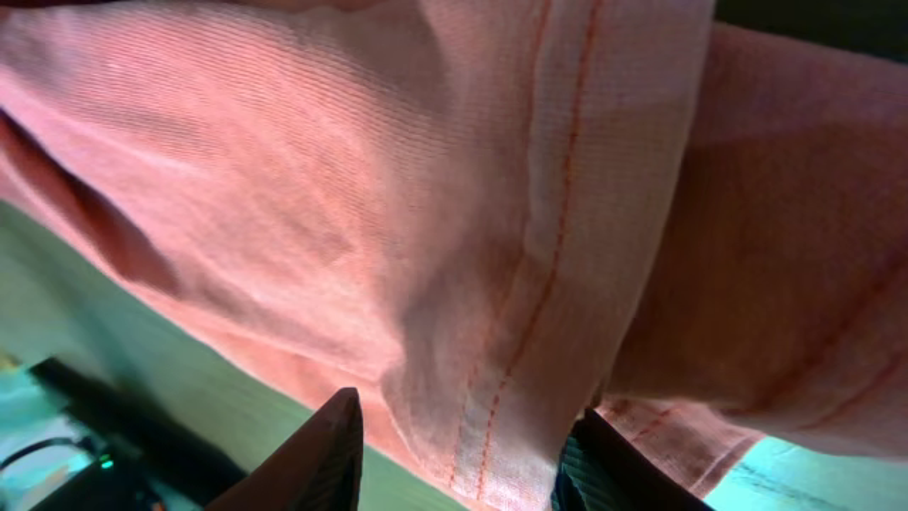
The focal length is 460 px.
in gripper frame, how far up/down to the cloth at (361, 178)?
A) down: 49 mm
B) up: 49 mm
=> B) up: 49 mm
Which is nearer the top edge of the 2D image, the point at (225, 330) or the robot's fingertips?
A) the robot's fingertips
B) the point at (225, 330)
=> B) the point at (225, 330)
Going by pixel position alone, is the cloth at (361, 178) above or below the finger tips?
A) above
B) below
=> A) above
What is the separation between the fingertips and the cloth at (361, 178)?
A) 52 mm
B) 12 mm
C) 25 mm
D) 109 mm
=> A) 52 mm
